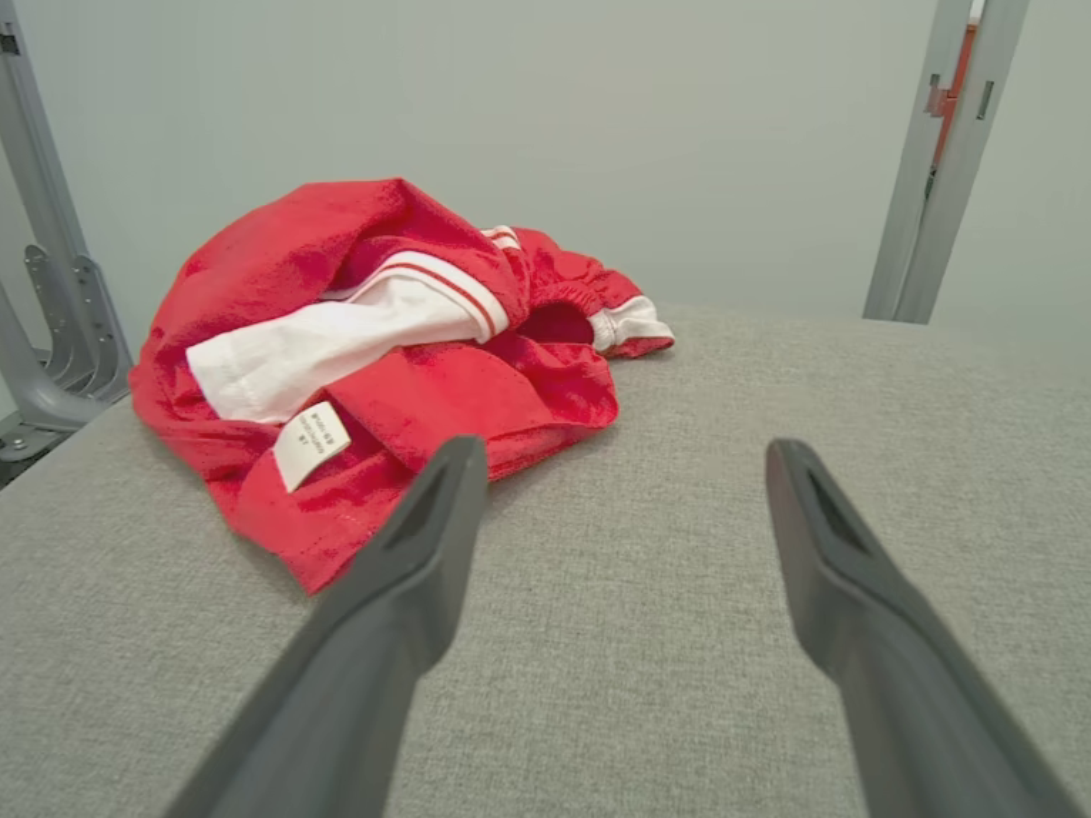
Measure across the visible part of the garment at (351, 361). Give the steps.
True size ≈ 22.1 cm
Edge pixels: (183, 458), (556, 246)
Size in pixels = sqrt((556 - 183)^2 + (458 - 246)^2) = 429 px
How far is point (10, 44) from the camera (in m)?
0.74
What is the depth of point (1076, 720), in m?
0.21
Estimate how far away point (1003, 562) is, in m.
0.27
